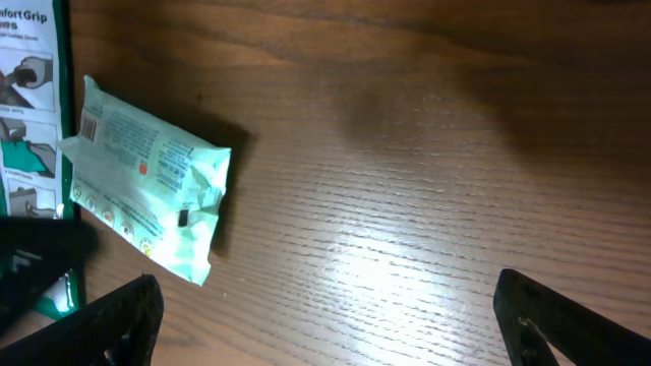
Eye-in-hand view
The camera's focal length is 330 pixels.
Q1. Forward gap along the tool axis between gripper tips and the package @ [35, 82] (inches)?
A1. 6.2 inches.

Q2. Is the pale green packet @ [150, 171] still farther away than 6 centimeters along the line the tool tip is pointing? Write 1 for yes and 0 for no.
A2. 1

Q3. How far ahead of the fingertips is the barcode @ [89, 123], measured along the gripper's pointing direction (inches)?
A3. 5.1 inches.

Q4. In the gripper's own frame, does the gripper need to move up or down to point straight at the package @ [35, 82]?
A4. Up.

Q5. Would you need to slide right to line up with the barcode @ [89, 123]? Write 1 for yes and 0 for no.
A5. 0

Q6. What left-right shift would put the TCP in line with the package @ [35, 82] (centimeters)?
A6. 19.7 centimeters to the left.

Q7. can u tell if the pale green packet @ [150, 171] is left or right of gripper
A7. Left.

